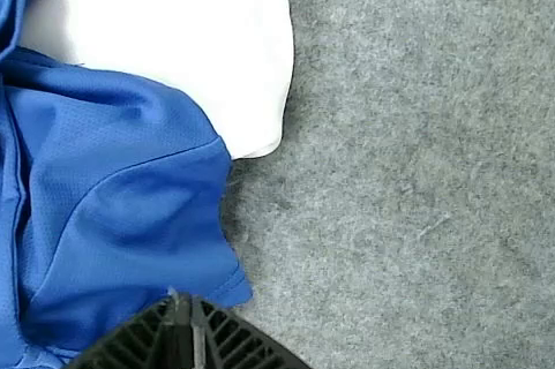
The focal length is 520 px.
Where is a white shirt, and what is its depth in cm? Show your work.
Pixel: (170, 22)
Edge pixels: (49, 55), (292, 55)
Apparent span = 292 - 49 = 243 px
Actual span ≈ 10.0 cm
Depth = focal length · actual span / apparent span = 520 · 10.0 / 243 = 21.4 cm
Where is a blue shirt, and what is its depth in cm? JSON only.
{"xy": [31, 218], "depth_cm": 18.2}
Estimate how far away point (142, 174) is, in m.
0.195
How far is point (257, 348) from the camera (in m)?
0.106
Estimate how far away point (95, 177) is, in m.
0.190
